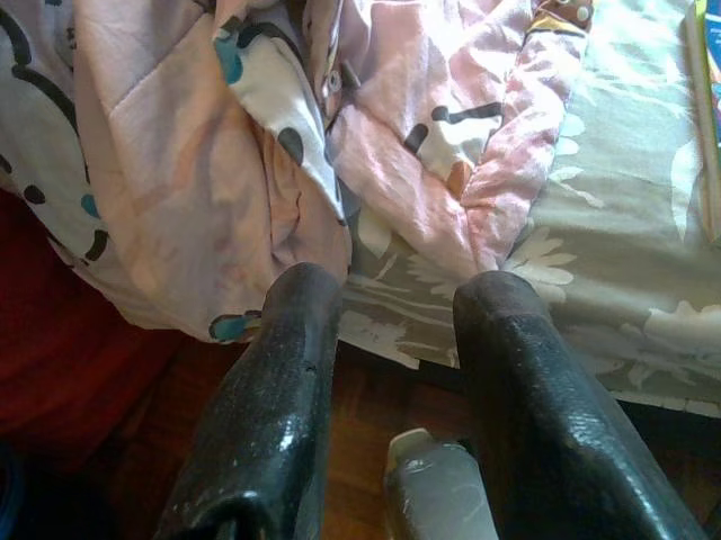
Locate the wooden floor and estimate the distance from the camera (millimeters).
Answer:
[361, 416], 680 millimeters

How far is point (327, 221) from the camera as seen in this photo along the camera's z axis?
1.032ft

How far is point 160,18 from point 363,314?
29.0 centimetres

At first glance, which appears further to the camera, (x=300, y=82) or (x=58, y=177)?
(x=58, y=177)

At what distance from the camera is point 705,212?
291 mm

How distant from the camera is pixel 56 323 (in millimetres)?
506

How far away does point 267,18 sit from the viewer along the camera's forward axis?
27.4 cm

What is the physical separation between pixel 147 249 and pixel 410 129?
0.199m

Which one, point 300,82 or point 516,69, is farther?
point 516,69

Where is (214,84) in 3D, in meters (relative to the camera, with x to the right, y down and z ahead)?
(-0.089, -0.114, 0.281)

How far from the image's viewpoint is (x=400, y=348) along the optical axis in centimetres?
48.0

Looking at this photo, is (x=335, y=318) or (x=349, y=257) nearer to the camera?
(x=335, y=318)

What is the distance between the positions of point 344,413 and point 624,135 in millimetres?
527

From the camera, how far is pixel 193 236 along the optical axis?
316 mm

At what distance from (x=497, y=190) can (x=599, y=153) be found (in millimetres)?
84

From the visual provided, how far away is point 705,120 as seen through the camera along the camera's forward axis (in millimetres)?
312

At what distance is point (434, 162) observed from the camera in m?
0.301

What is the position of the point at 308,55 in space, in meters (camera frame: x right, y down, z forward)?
(-0.032, -0.133, 0.284)
